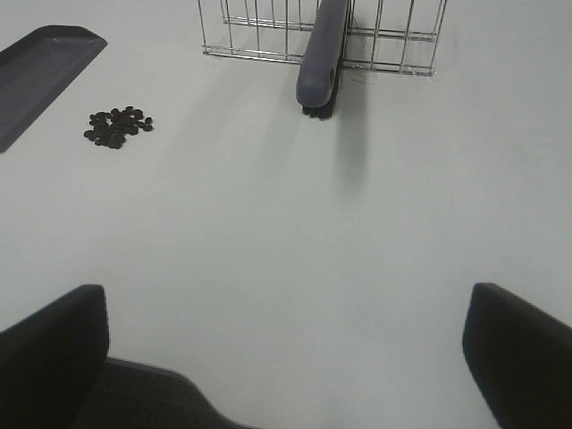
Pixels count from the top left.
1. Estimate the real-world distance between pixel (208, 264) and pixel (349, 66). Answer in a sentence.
distance from pixel (208, 264) to pixel (349, 66) is roughly 33.0 cm
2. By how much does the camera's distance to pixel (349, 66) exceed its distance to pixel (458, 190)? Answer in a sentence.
The range offset of pixel (349, 66) beyond pixel (458, 190) is 13.7 cm.
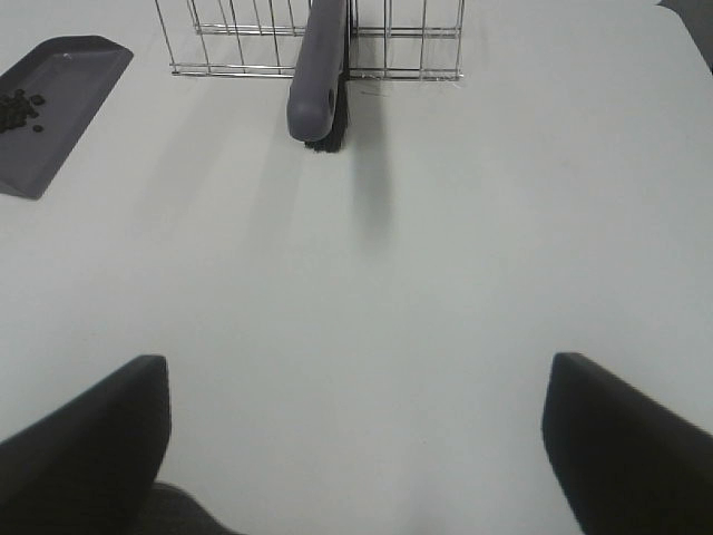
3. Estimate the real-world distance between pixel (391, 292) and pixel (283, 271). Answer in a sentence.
distance from pixel (391, 292) to pixel (283, 271) is roughly 8.3 cm
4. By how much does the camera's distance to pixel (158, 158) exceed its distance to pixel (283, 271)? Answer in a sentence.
The range offset of pixel (158, 158) beyond pixel (283, 271) is 8.2 cm.
